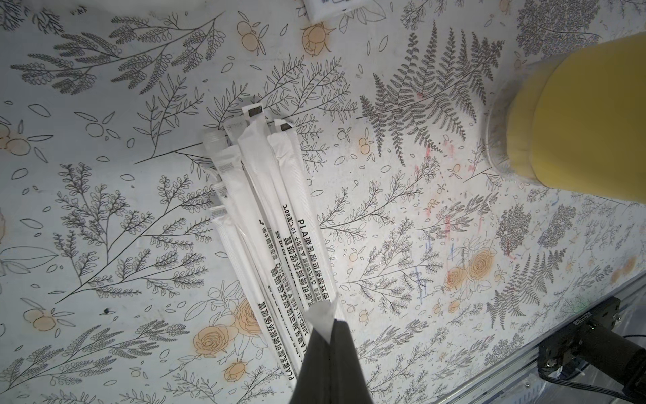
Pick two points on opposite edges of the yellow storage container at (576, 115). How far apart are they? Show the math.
Real size ~ 10.0 cm
Edge pixels: (573, 53), (573, 191)
Size in the image = 191 - 53 = 138 px
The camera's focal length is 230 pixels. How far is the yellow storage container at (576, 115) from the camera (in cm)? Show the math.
Distance = focal length * real size / size in the image = 230 * 10.0 / 138 = 16.7 cm
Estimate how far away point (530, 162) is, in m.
0.19
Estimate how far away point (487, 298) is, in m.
0.30
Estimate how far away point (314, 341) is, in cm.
8.0
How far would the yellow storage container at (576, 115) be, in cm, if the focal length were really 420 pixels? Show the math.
Distance = focal length * real size / size in the image = 420 * 10.0 / 138 = 30.4 cm
